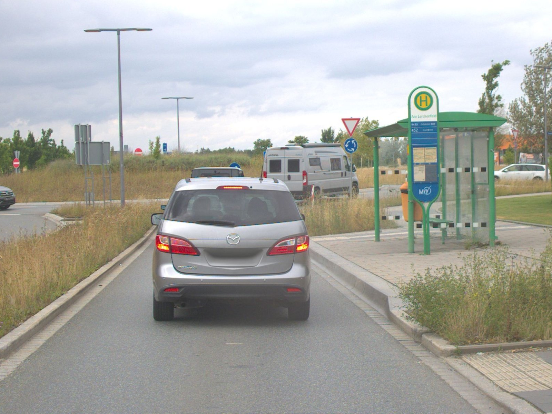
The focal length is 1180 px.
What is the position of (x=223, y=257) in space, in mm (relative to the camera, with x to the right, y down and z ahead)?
(-541, 516, 12237)

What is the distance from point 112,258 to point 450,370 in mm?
12856

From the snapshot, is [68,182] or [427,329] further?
[68,182]

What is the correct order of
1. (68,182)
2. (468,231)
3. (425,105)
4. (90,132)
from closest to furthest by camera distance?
1. (425,105)
2. (468,231)
3. (90,132)
4. (68,182)

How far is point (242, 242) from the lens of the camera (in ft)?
39.9

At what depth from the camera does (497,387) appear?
880 centimetres

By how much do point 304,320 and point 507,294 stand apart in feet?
8.26

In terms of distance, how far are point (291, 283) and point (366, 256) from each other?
9970 millimetres

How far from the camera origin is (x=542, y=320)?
34.6 ft

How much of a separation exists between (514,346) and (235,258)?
330cm

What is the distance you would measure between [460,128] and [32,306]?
1009 centimetres

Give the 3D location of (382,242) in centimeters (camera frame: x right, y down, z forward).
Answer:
(234, 77, 2597)

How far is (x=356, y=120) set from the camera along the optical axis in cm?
4609

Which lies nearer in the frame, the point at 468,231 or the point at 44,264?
the point at 44,264

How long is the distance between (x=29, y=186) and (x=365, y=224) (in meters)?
33.4

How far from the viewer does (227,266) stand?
40.4 feet

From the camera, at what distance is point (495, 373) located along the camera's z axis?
9317 millimetres

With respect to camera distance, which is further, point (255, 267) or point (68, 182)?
point (68, 182)

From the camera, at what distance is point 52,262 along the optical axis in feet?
61.2

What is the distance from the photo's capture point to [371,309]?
1457 cm

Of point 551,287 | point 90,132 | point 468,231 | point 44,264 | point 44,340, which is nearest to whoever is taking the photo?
point 551,287

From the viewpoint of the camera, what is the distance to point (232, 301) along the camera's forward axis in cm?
1211

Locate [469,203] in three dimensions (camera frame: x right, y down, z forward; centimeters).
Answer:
(405, -7, 2473)
